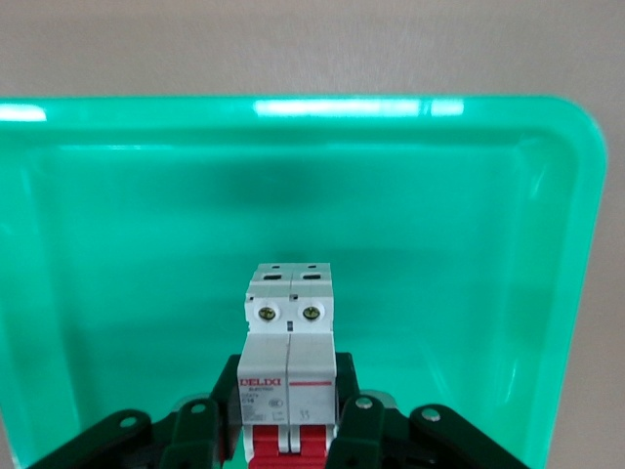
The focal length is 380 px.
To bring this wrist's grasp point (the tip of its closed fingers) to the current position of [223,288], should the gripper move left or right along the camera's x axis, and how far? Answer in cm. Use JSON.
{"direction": "left", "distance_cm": 4.5}

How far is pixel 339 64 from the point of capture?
19.6 centimetres

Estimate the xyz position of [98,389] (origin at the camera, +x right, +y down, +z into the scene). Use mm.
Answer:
(-145, 103, 251)

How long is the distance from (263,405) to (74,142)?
17.4 centimetres

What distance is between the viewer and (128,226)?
0.220 meters

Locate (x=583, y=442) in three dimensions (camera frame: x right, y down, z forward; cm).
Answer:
(18.6, 14.3, 26.0)

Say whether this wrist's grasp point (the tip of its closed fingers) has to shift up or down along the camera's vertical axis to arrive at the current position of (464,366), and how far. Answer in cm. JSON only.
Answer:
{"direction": "down", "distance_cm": 2.5}

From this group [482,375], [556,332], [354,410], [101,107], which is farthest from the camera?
[482,375]

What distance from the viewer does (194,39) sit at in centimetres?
19.3

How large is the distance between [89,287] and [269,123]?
0.152 metres

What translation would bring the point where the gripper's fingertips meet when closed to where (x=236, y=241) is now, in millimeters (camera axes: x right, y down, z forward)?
(-35, -56, 59)

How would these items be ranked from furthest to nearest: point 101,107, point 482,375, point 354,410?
point 482,375 > point 101,107 > point 354,410

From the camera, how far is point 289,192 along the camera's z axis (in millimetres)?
214

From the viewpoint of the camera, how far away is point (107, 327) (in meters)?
0.238

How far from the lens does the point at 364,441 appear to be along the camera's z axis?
0.093m

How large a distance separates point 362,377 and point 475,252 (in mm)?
107

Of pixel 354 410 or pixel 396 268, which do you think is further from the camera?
pixel 396 268

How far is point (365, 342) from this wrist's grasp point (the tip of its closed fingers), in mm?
88

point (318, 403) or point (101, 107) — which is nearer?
point (318, 403)

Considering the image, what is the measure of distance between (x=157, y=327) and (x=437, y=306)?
176mm

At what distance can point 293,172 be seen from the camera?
0.211 meters

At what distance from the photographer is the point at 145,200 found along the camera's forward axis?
8.51 inches

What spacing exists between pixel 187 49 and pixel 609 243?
26.2 cm

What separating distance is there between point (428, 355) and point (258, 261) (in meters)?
0.124

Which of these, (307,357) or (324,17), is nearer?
(307,357)

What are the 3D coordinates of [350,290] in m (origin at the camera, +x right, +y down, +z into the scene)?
(0.021, 0.033, 0.230)

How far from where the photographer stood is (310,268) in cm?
18.4
